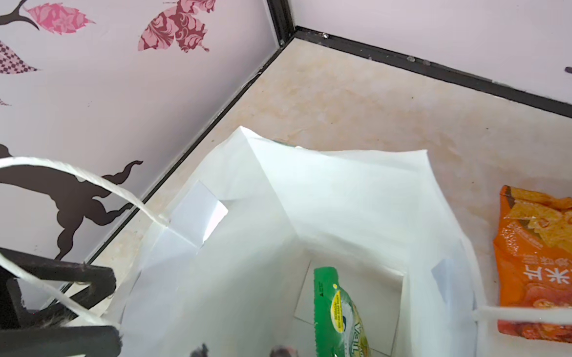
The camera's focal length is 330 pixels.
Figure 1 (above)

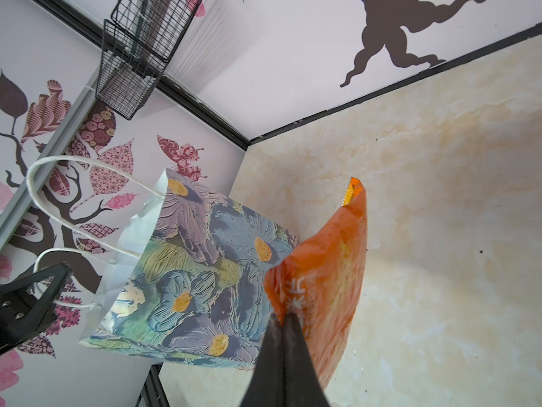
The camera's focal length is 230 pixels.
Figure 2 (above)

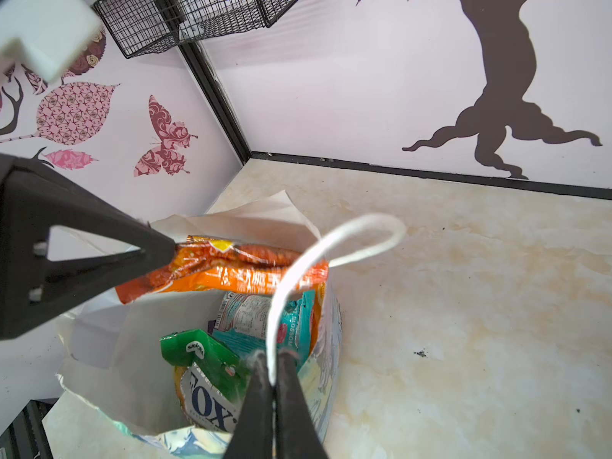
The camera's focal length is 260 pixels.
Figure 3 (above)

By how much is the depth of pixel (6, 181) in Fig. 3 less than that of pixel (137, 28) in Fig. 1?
397 millimeters
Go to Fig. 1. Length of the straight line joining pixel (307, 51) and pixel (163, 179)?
358 millimeters
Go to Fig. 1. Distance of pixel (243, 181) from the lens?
249 millimeters
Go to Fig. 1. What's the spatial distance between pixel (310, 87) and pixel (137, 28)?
302 millimeters
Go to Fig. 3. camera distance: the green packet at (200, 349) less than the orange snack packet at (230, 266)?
no
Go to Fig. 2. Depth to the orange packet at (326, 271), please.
102 millimeters
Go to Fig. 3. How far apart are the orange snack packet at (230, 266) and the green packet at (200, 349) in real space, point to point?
99 millimeters
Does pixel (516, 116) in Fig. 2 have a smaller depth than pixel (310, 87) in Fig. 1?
yes
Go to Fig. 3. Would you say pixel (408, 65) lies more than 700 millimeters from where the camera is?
no
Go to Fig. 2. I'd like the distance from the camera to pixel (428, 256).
272 millimeters
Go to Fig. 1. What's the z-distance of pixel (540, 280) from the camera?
367 millimeters
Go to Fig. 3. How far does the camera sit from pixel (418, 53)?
419 millimeters
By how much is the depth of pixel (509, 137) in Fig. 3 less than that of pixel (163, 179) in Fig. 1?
141 millimeters
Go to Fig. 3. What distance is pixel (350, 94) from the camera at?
513 millimeters
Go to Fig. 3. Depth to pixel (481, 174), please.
509 millimeters
